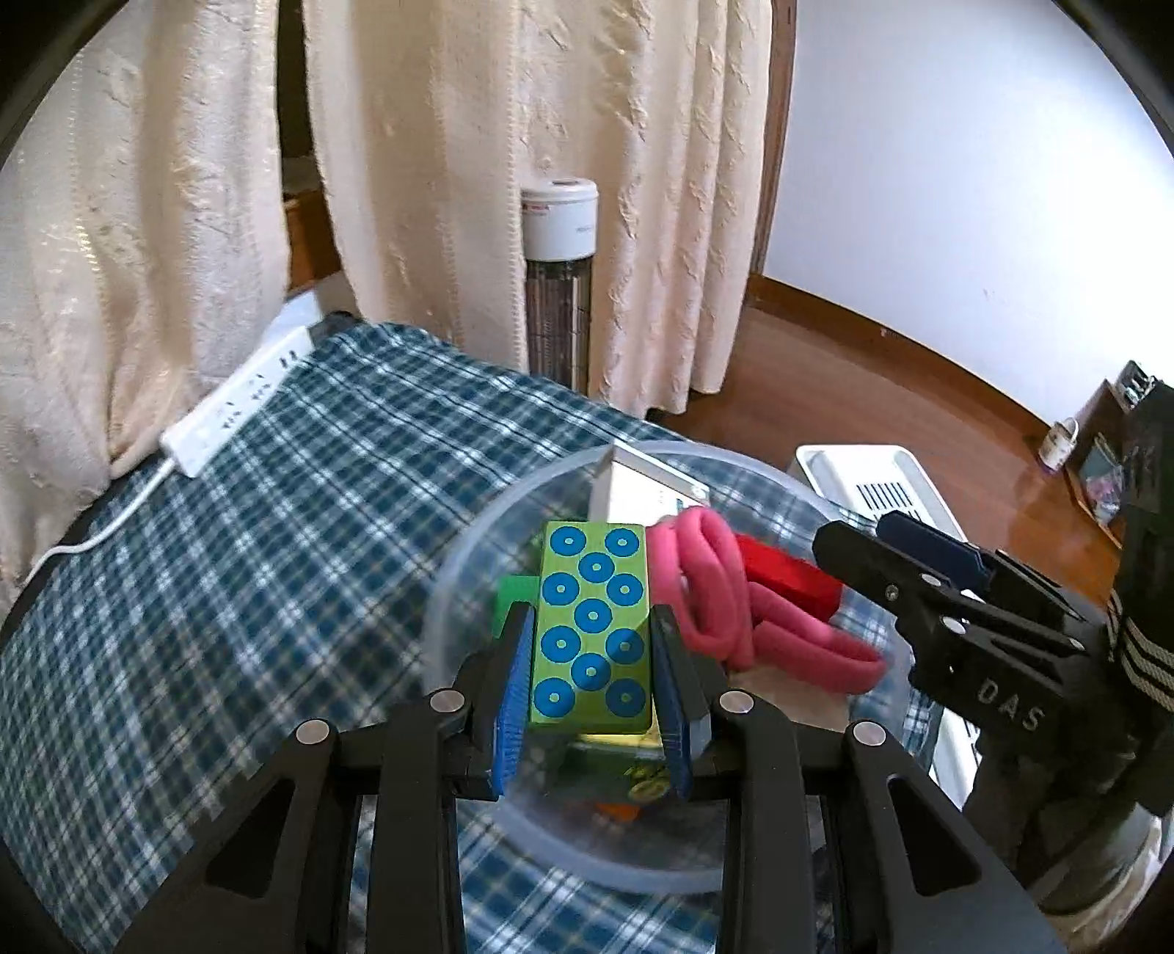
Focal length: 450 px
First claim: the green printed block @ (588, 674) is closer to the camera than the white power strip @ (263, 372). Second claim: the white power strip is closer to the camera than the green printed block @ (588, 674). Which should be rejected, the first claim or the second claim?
The second claim
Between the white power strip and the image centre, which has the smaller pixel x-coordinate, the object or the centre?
The object
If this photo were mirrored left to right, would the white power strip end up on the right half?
Yes
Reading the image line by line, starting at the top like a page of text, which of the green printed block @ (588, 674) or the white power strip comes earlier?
The white power strip
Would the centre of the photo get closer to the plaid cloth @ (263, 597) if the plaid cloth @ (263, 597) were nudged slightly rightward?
Yes
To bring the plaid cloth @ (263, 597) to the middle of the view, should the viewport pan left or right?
Left
